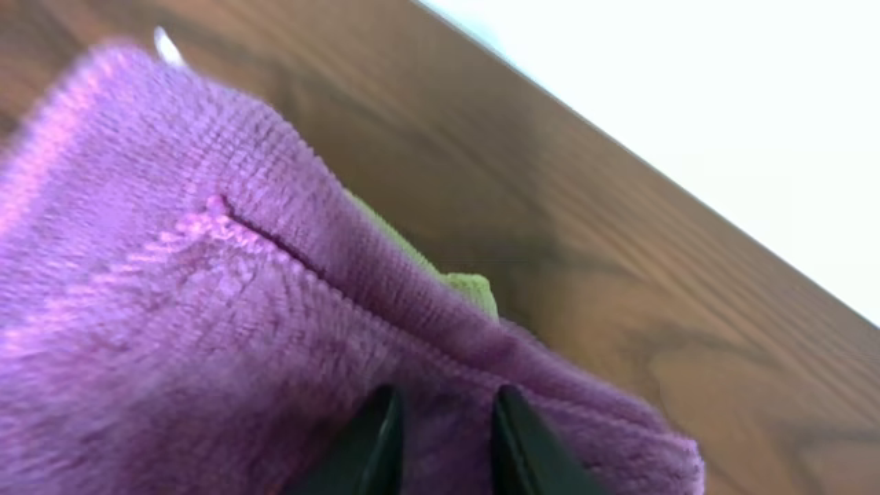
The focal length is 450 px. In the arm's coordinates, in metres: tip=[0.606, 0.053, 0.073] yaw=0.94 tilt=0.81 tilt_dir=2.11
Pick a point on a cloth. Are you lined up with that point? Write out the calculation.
Cloth: pixel (217, 307)
Going straight down, the gripper lands at: (421, 403)
Offset right in the picture ≈ -0.047 m
Offset up in the picture ≈ 0.020 m
Picture right, in the arm's axes = (cos(yaw), sin(yaw)) = (cos(0.94), sin(0.94)) = (0.590, 0.808)
Picture up, in the arm's axes = (-sin(yaw), cos(yaw)) = (-0.808, 0.590)
Move = offset right · picture right + offset up · picture up = -0.047 · (0.590, 0.808) + 0.020 · (-0.808, 0.590) = (-0.044, -0.026) m
Goal = tip + move = (0.606, 0.053) + (-0.044, -0.026) = (0.562, 0.027) m
Distance to move = √((-0.044)² + (-0.026)²) = 0.051 m
Lined up (within 0.02 m)? 0.051 ≥ 0.02, so no
